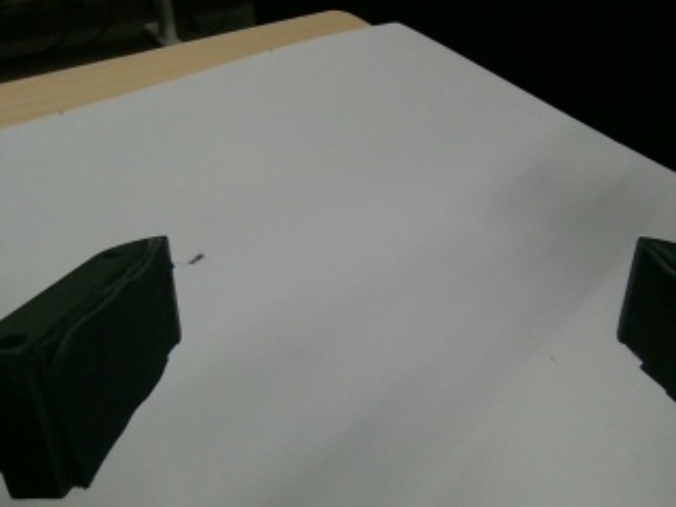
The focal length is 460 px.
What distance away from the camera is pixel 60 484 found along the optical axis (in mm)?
65

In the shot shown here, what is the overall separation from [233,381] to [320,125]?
23.8 centimetres

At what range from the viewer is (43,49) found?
5.191 feet

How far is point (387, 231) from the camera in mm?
322

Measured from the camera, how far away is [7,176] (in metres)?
0.317

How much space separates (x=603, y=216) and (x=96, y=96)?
453mm

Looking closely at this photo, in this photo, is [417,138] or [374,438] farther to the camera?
[417,138]

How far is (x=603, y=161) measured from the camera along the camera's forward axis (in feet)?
1.361

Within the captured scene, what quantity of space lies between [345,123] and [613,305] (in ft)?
0.842

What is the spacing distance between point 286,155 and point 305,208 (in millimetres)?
61

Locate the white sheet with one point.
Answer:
(398, 212)

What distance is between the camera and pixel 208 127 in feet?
1.232

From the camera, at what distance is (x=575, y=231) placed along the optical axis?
346mm

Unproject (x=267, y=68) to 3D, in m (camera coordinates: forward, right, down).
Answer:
(0.445, -0.067, -0.178)

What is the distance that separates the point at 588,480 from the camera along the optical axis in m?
0.222

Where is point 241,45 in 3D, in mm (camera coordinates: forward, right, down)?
(521, -107, -233)

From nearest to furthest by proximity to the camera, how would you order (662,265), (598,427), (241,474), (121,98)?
1. (662,265)
2. (241,474)
3. (598,427)
4. (121,98)

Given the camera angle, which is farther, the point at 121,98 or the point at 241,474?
the point at 121,98
